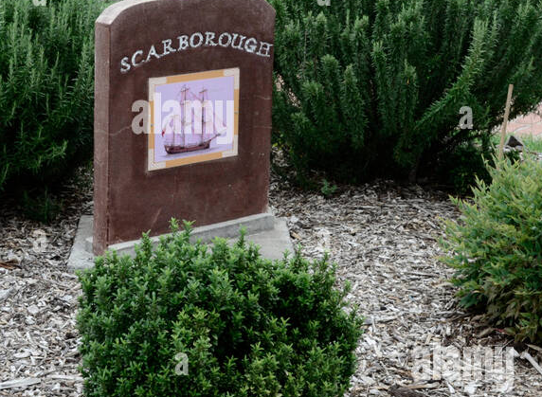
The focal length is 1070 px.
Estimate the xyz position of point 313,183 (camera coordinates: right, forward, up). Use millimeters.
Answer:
(232, 5989, 85)

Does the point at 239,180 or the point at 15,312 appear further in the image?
the point at 239,180

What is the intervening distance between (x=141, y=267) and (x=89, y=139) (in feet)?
6.56

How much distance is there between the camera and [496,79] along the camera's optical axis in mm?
5788

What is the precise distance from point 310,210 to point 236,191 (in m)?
0.66

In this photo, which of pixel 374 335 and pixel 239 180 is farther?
pixel 239 180

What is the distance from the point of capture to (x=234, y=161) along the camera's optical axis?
5.11 meters

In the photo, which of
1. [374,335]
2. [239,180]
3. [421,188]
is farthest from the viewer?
[421,188]

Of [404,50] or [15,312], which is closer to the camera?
[15,312]

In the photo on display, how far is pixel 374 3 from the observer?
593 cm

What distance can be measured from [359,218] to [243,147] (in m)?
0.81

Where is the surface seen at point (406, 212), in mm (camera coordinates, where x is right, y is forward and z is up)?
(704, 5681, -73)

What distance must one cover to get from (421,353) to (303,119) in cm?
180

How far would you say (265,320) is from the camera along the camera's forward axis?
3.38m

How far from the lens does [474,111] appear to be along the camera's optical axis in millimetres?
5796

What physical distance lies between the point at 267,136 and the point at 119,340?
207cm

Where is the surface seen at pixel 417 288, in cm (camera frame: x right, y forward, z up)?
(64, 478, -39)

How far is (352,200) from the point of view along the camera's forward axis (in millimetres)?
5848

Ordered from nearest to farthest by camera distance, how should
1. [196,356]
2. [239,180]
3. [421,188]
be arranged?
[196,356], [239,180], [421,188]

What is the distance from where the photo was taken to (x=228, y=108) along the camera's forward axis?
5.02 metres

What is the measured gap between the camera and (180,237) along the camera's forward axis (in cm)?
362

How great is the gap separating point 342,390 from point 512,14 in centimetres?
300

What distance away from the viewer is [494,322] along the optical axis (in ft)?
14.4
